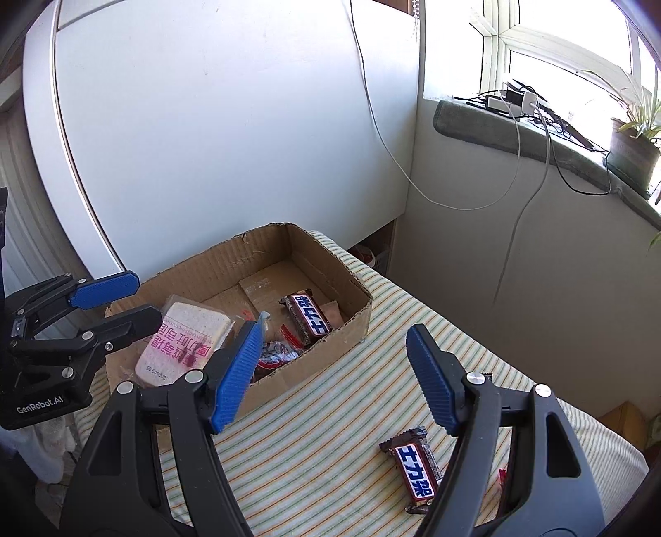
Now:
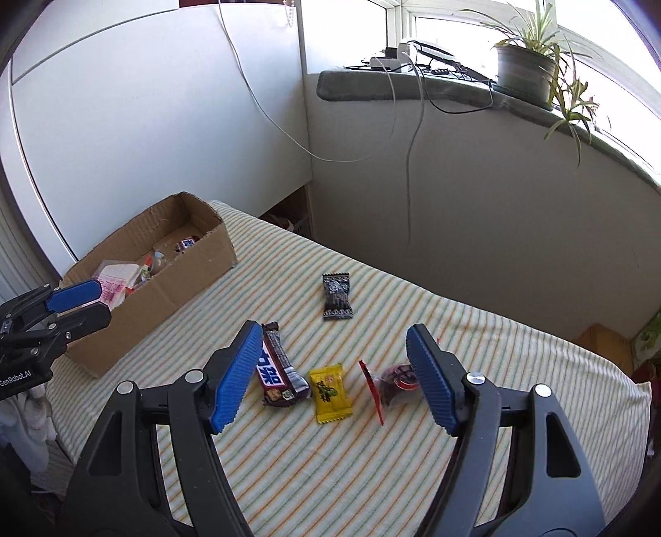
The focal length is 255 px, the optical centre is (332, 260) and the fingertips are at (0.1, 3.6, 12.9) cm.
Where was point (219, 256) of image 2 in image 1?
[355, 334]
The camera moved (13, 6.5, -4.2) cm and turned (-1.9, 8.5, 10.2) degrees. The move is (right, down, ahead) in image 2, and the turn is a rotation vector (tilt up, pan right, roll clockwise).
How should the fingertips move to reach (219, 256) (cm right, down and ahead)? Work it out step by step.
In image 1: (355, 334)
Lens distortion: too large to triangulate
Estimated depth: about 27.7 cm
Right of the camera: about -13.2 cm
Down from the camera: about -0.5 cm
Offset = (right, down, depth) - fingertips = (-13.2, -0.5, 27.7) - (0.1, 3.6, 12.9) = (-13.3, -4.1, 14.8) cm
Between the fingers? no
